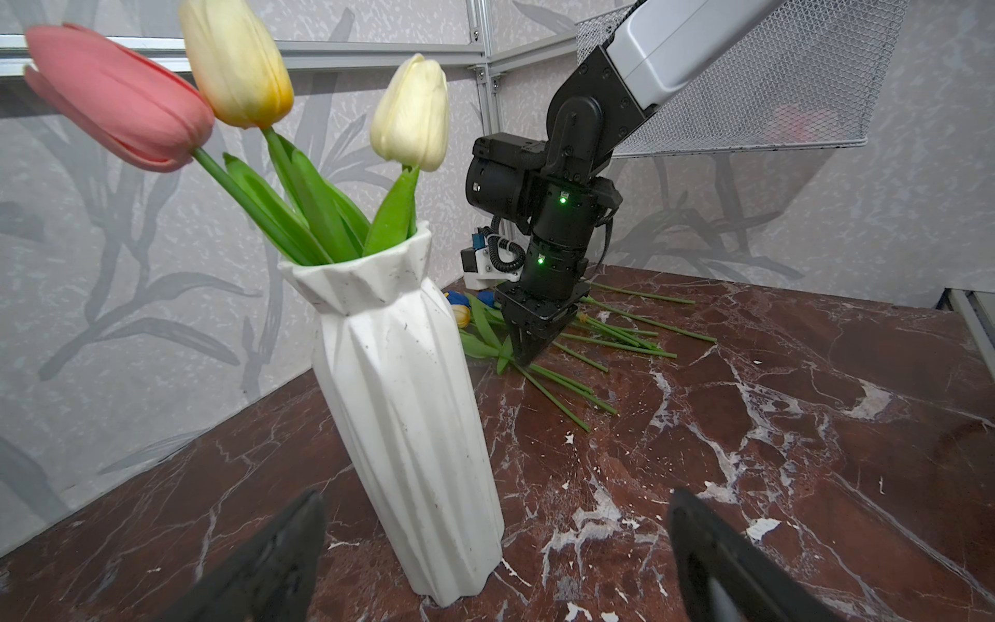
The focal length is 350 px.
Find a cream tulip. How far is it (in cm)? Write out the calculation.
Position in the image: (409, 128)
Edges: (401, 162), (431, 60)
Apparent size = sqrt((431 - 401)**2 + (162 - 60)**2) = 106 px
True size ~ 4.2 cm
Distance = focal length * true size / apparent size = 350 * 4.2 / 106 = 13.9 cm
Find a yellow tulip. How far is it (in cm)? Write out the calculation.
Position in the image: (236, 61)
Edges: (193, 75), (276, 46)
Apparent size = sqrt((276 - 193)**2 + (75 - 46)**2) = 88 px
True size ~ 3.3 cm
Distance = focal length * true size / apparent size = 350 * 3.3 / 88 = 13.1 cm
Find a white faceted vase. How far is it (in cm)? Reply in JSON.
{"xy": [392, 372], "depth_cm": 16.5}
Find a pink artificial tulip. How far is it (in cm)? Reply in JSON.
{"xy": [129, 102], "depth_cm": 11.3}
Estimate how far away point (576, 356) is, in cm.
46.4
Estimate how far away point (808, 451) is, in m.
0.306
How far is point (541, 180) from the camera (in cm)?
31.6
